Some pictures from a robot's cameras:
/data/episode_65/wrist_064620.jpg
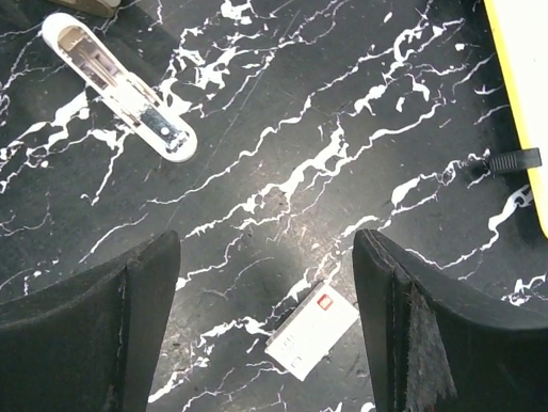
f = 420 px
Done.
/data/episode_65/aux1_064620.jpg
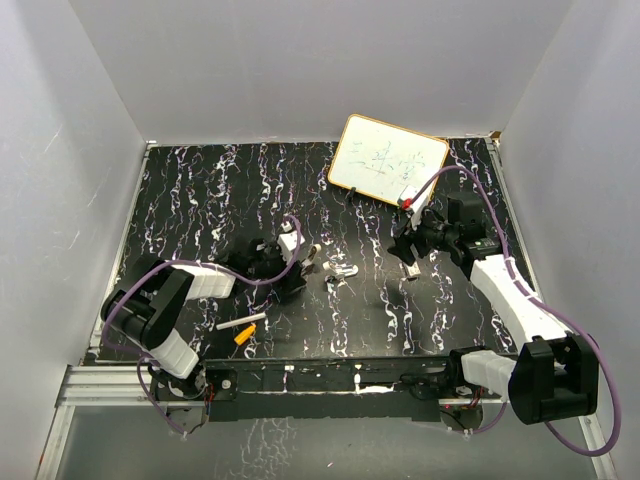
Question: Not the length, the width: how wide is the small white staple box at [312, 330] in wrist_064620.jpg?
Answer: about 32 millimeters

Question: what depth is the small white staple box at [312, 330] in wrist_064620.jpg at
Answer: about 263 millimeters

